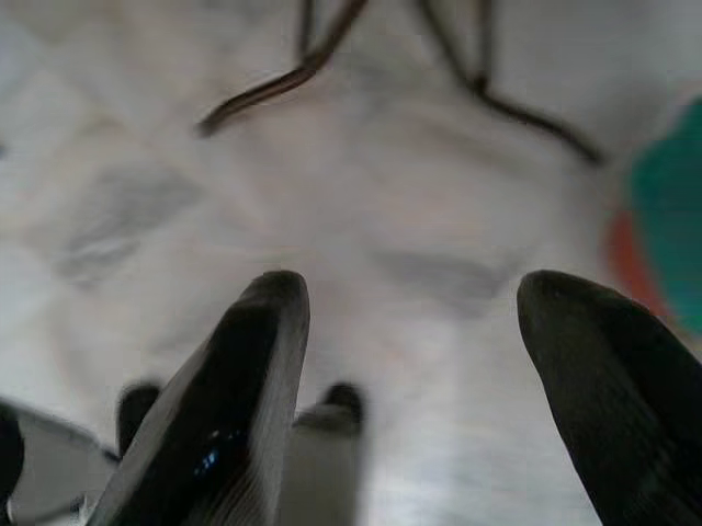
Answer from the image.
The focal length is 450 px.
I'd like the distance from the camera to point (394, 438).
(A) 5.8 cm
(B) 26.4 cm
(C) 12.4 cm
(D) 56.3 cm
(D) 56.3 cm
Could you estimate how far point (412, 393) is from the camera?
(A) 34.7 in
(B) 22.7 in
(B) 22.7 in
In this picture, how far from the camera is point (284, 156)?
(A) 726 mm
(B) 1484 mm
(A) 726 mm
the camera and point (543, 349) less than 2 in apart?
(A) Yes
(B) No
(B) No
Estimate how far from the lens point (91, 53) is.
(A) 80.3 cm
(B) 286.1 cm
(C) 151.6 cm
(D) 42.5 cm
(A) 80.3 cm
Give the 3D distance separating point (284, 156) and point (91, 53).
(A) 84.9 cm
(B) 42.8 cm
(B) 42.8 cm
